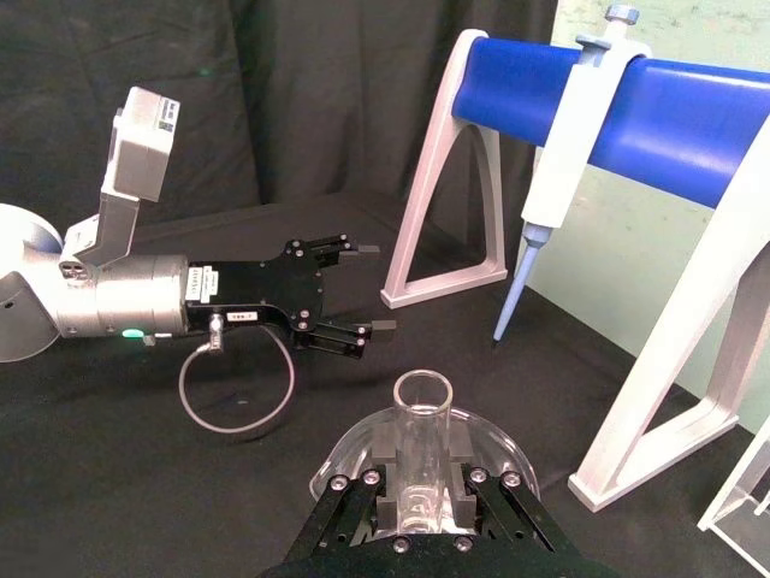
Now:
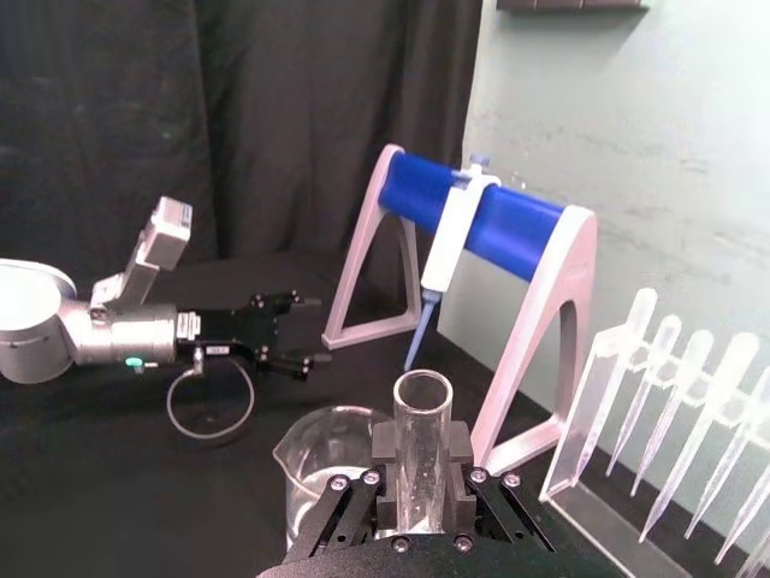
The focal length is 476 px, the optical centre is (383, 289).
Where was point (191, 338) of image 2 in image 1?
[206, 302]
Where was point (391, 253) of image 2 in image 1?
[463, 187]
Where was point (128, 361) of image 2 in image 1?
[125, 333]
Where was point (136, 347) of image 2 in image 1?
[130, 315]
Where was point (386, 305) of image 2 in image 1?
[458, 254]
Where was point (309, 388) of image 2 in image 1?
[367, 363]
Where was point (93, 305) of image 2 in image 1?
[63, 258]
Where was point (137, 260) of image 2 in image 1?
[105, 188]
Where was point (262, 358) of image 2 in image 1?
[301, 326]
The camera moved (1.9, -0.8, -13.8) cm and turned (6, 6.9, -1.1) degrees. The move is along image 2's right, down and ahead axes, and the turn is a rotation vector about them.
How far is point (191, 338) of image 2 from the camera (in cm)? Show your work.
Match in image 1: (206, 302)
Lens distortion: small
Corrected for the turn = (206, 302) rotated by (-6, -6.9, 1.1) degrees = (135, 350)
Parallax in x = 135 − 191 = -56 px
Pixels from centre = 135 − 383 = -248 px
Depth = (focal length × move right − pixels from centre × move ahead) ÷ parallax = (476 × 1.9 − (-248) × (-13.8)) ÷ (-56) = (904.4 − 3422.4) ÷ (-56) = -2518 ÷ (-56) = 45.0 cm
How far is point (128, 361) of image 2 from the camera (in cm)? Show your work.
Match in image 1: (125, 333)
Lens distortion: small
Corrected for the turn = (125, 333) rotated by (-6, -6.9, 1.1) degrees = (39, 383)
Parallax in x = 39 − 128 = -89 px
Pixels from centre = 39 − 383 = -344 px
Depth = (focal length × move right − pixels from centre × move ahead) ÷ parallax = (476 × 1.9 − (-344) × (-13.8)) ÷ (-89) = (904.4 − 4747.2) ÷ (-89) = -3842.8 ÷ (-89) = 43.2 cm
